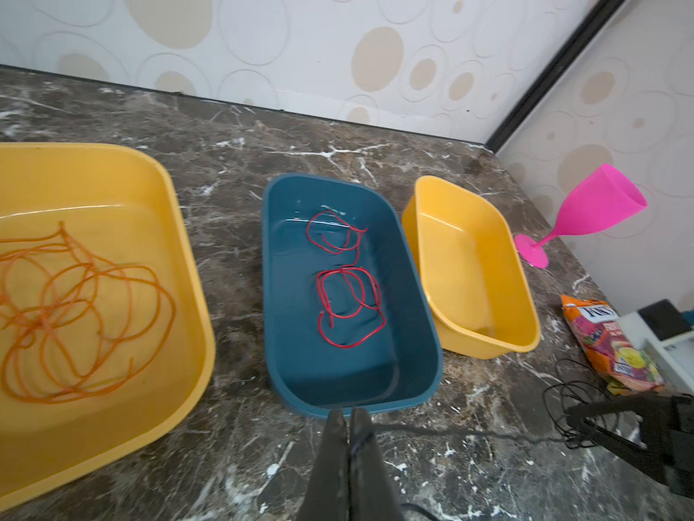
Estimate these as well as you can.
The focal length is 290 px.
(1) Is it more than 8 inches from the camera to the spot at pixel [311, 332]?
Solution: yep
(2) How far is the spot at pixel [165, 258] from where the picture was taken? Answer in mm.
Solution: 288 millimeters
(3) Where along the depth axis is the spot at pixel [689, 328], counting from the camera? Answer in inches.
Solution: 9.8 inches
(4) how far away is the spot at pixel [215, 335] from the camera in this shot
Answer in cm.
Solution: 27.3 centimeters
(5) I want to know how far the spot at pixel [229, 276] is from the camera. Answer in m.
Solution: 0.309 meters
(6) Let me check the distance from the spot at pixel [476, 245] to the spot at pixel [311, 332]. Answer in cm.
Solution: 31.9 centimeters
